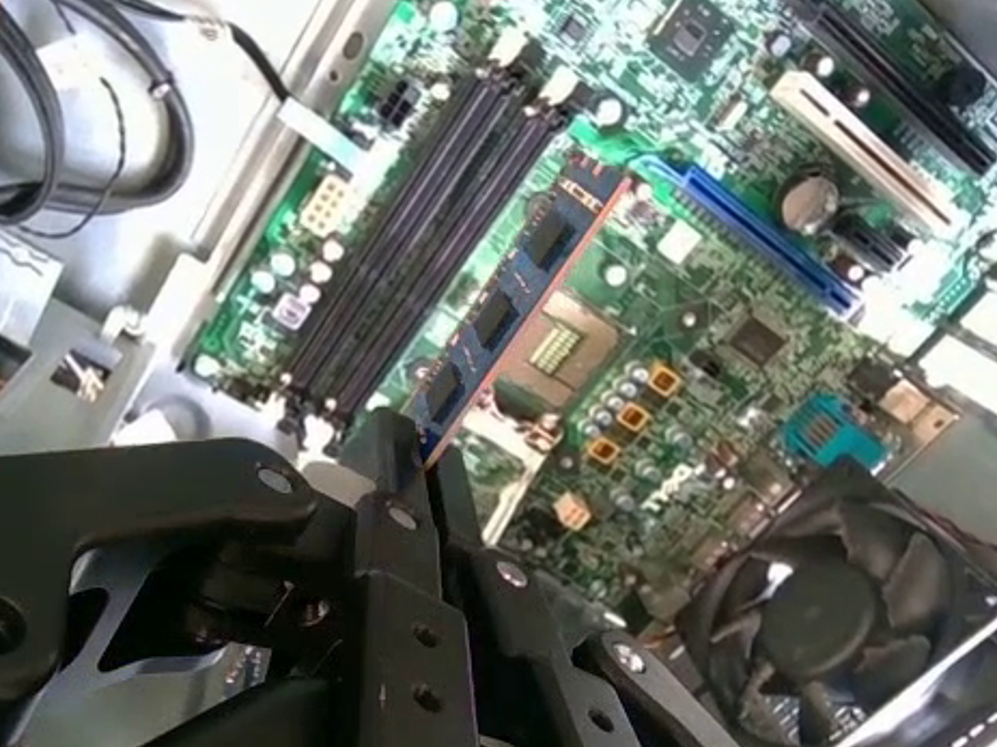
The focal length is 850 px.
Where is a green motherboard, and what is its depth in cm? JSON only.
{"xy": [642, 433], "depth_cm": 35.8}
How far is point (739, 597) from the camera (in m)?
0.322
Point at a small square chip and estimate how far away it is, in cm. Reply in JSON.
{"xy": [694, 29], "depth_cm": 28.2}
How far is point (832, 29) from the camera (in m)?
0.281
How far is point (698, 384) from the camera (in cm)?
34.8
